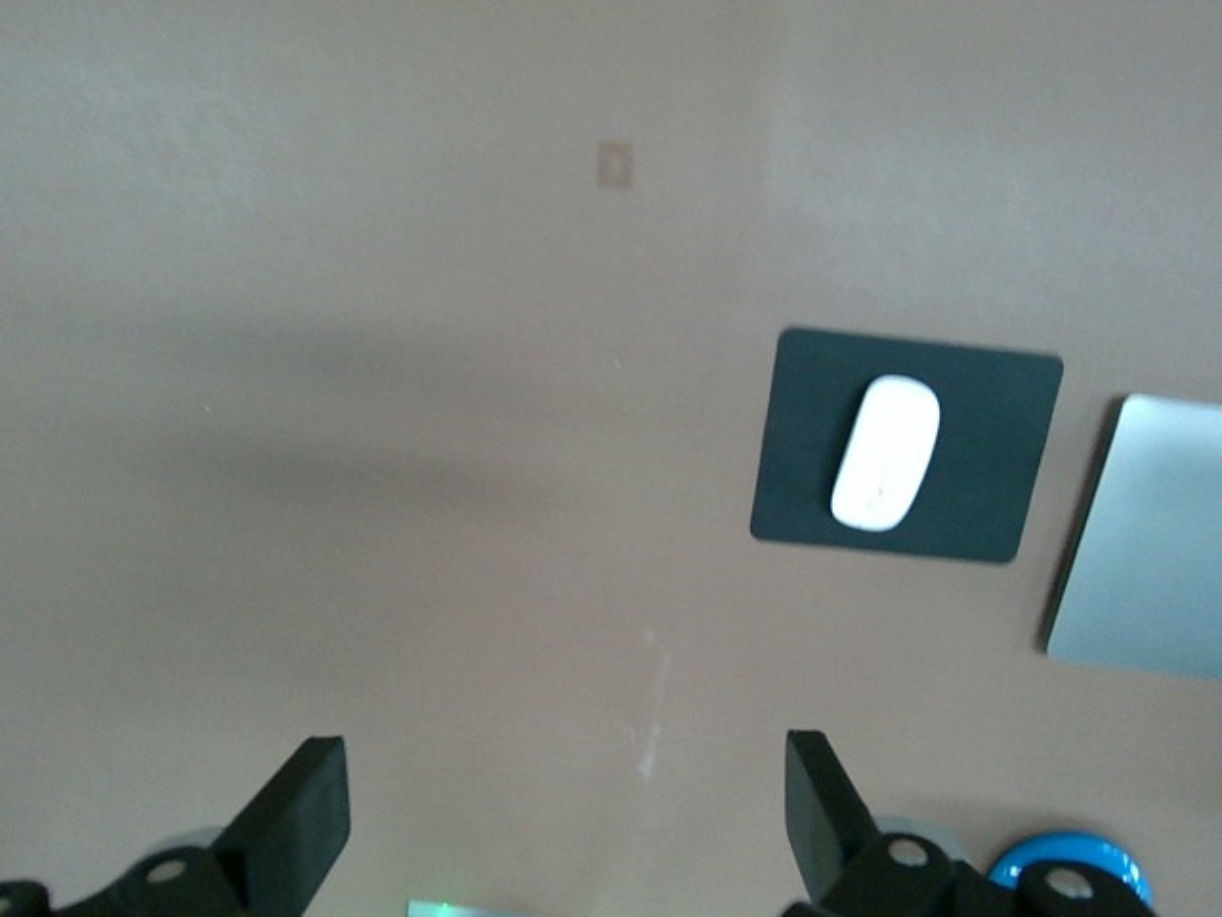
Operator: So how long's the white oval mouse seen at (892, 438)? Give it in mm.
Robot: I'd put the white oval mouse seen at (892, 438) at 116 millimetres.
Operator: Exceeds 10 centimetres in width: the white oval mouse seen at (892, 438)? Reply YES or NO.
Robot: NO
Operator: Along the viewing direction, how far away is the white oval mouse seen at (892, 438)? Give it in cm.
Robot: 52.7 centimetres.
